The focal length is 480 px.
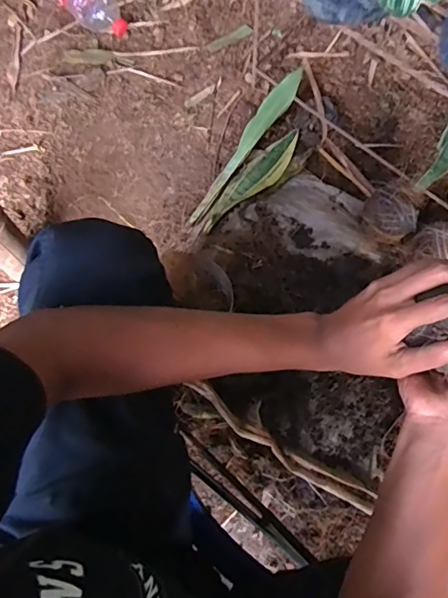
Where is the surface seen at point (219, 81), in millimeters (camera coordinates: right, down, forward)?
(-9, -448, 982)

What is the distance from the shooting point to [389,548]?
366mm

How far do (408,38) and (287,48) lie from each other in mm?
240

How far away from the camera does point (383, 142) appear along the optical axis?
3.032ft

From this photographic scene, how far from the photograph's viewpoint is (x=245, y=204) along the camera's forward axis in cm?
89.6

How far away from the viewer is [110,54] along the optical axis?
100.8 centimetres

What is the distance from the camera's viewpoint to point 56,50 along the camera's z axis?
39.90 inches

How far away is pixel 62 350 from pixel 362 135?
777 millimetres

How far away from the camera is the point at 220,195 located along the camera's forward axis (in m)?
0.90

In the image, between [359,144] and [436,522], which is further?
[359,144]

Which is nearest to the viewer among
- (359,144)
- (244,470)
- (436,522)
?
(436,522)

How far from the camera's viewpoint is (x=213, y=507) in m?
0.78

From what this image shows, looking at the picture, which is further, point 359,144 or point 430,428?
point 359,144

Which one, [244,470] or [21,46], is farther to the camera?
[21,46]

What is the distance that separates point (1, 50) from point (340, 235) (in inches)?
31.98

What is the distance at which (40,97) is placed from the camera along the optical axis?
979 mm

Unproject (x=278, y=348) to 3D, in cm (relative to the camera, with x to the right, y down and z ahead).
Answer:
(4.8, 4.4, 42.1)

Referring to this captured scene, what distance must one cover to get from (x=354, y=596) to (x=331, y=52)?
969 millimetres

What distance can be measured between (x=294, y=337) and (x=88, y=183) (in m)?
0.66

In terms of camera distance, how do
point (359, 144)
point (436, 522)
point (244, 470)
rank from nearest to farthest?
point (436, 522) < point (244, 470) < point (359, 144)

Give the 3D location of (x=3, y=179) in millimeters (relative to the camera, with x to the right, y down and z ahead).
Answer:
(-433, -235, 935)

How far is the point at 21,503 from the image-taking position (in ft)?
1.39

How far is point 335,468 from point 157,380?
507 millimetres
